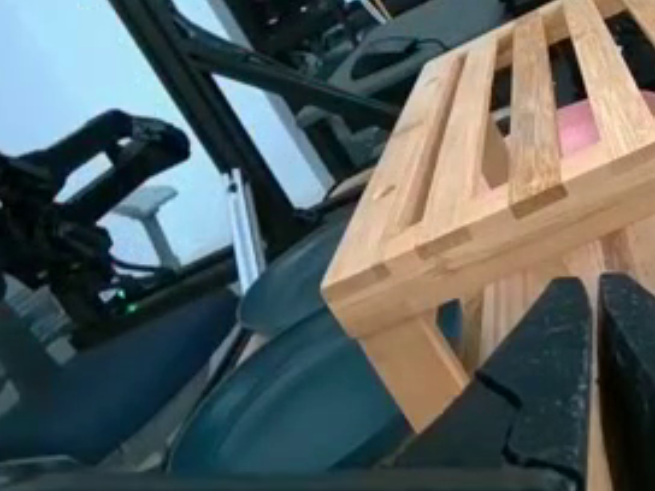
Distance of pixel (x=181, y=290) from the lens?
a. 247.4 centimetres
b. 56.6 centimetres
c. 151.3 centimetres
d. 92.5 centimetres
d. 92.5 centimetres
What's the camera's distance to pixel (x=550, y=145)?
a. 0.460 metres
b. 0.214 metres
b. 0.214 metres
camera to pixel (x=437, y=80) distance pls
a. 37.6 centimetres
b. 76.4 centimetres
a. 37.6 centimetres
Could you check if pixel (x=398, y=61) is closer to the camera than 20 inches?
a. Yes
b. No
b. No
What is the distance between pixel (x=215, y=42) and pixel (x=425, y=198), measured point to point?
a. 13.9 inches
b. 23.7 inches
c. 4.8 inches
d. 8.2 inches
b. 23.7 inches
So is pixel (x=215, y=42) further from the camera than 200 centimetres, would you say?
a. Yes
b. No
b. No
